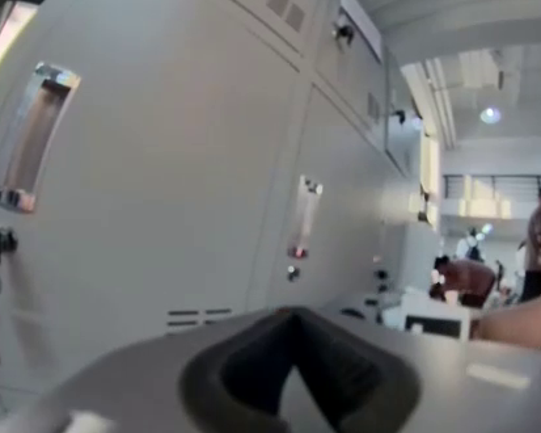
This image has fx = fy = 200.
the surface at [216, 138] camera distance (cm):
18.5
the surface at [434, 99] depth from viewpoint (cm):
367.5
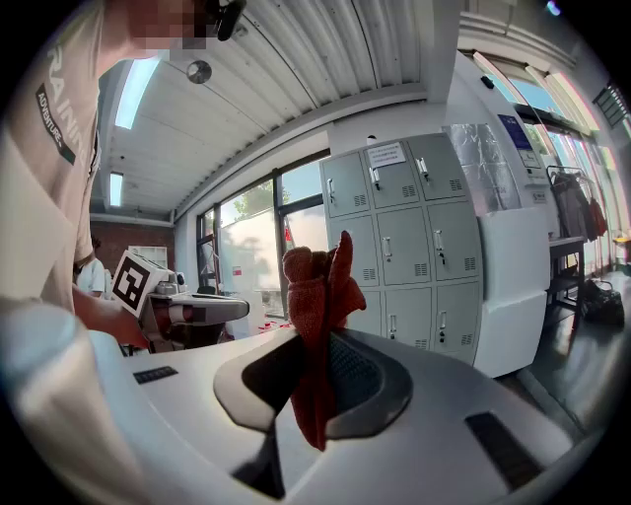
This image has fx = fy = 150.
the surface at [320, 256] camera distance (cm):
11.2
the surface at [362, 337] depth from viewpoint (cm):
8.5
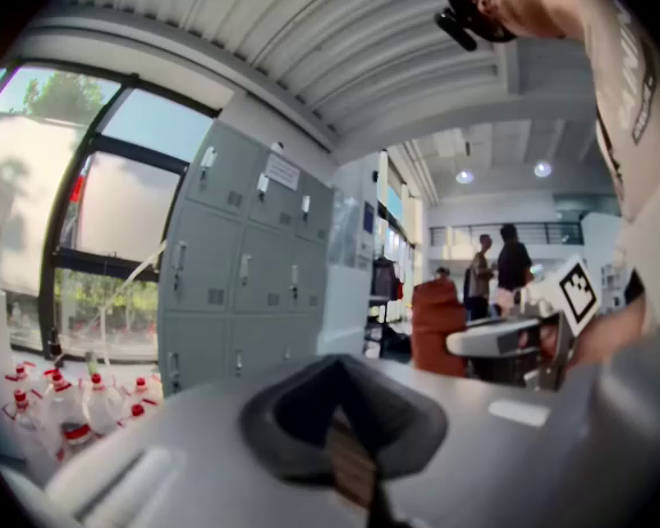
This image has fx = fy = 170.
the surface at [187, 337] camera distance (cm):
57.1
the surface at [328, 330] depth from viewpoint (cm):
118.2
